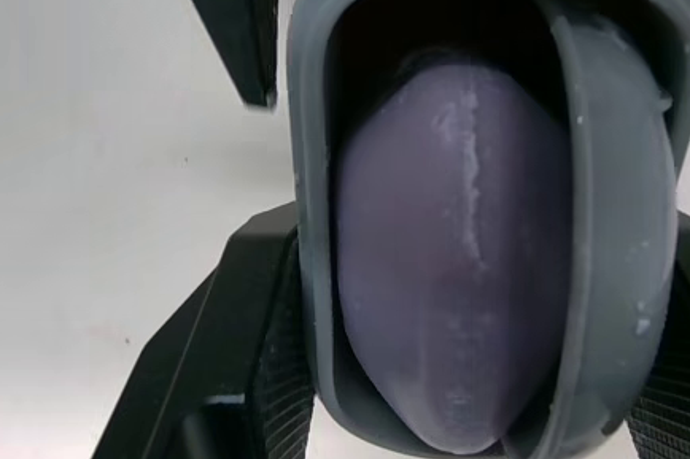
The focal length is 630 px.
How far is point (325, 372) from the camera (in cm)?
7.0
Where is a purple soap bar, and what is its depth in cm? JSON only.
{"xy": [455, 175], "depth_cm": 5.6}
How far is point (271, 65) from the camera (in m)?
0.063
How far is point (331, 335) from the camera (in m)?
0.068
